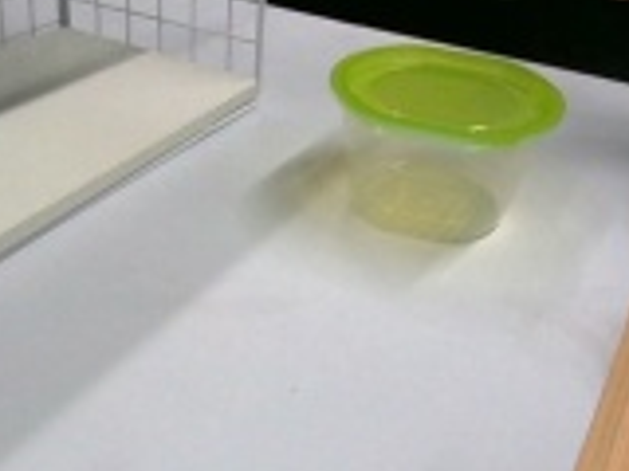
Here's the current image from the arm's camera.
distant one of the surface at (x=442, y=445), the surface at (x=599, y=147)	The surface at (x=599, y=147)
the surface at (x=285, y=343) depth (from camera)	32.3 cm
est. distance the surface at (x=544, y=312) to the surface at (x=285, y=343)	10.9 cm
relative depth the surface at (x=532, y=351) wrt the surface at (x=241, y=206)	-6.9 cm
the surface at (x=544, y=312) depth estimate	35.7 cm
